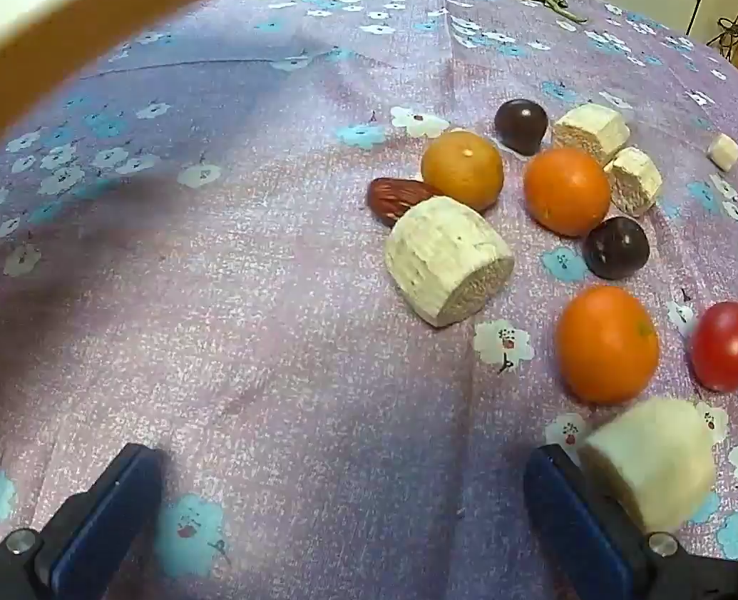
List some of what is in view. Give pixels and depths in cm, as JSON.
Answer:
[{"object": "fruits", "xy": [565, 190], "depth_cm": 14.3}, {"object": "purple flowered cloth", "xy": [276, 329], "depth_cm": 13.2}]

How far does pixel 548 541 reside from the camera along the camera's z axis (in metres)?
0.10

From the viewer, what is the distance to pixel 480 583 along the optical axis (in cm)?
9.2

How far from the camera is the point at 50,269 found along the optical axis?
0.14 metres

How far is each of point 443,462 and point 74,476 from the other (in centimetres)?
10.6

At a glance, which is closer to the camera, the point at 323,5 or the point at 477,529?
the point at 477,529

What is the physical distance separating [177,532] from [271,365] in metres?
0.06

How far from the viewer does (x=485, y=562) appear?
0.10 meters

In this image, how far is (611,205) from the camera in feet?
0.59

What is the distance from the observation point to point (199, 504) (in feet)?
0.33

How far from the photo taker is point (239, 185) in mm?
172

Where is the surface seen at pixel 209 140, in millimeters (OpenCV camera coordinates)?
(-76, -78, 192)

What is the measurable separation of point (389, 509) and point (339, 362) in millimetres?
45

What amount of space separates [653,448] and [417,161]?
145 mm

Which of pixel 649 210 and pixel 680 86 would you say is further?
pixel 680 86

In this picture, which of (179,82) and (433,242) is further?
(179,82)

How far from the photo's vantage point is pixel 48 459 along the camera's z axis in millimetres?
100

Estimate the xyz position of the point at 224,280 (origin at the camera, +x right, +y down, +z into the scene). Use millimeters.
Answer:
(-49, -7, 143)
